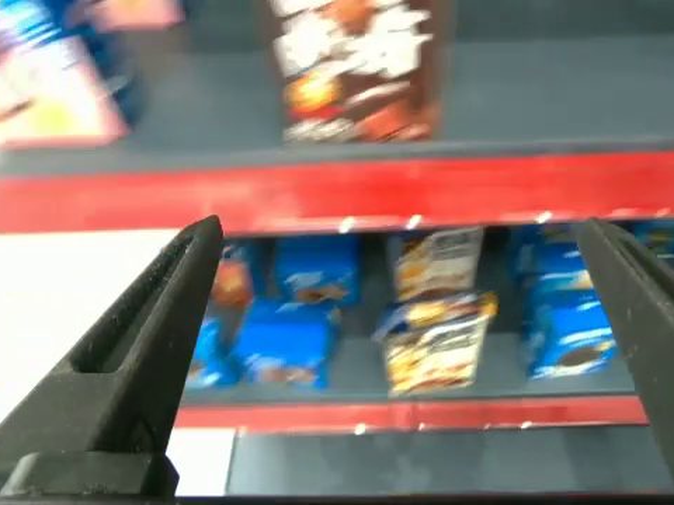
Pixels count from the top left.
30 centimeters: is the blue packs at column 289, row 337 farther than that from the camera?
Yep.

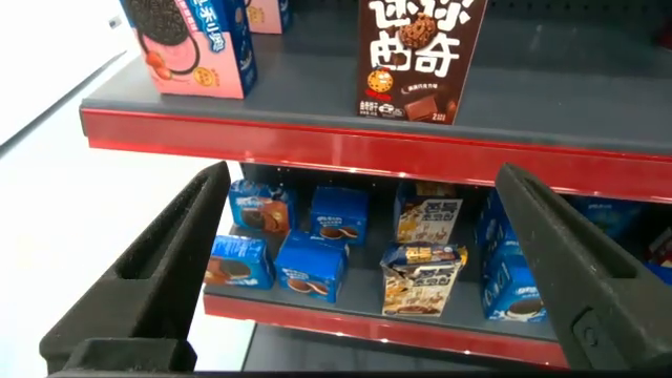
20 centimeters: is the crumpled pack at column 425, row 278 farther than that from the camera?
Yep.

